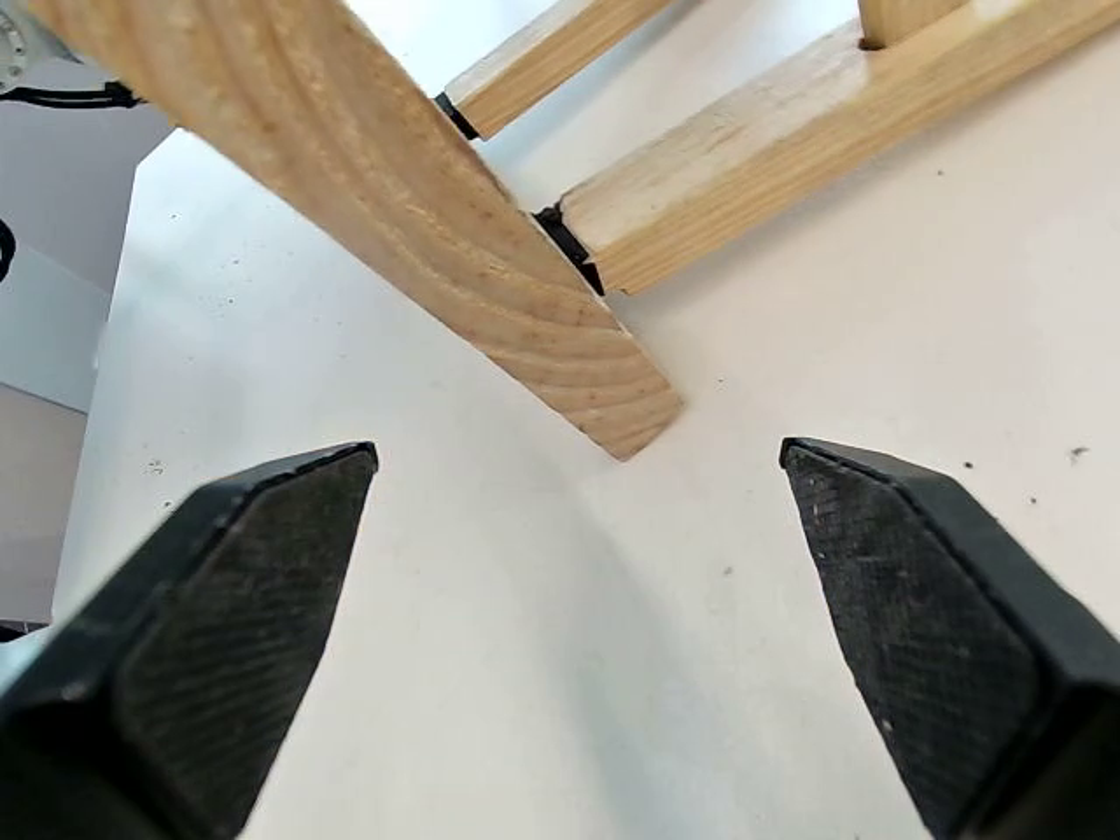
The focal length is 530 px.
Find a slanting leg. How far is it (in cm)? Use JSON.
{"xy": [286, 83], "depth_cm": 6.9}
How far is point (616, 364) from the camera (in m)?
0.127
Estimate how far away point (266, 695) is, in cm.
6.6
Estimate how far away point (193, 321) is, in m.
0.352
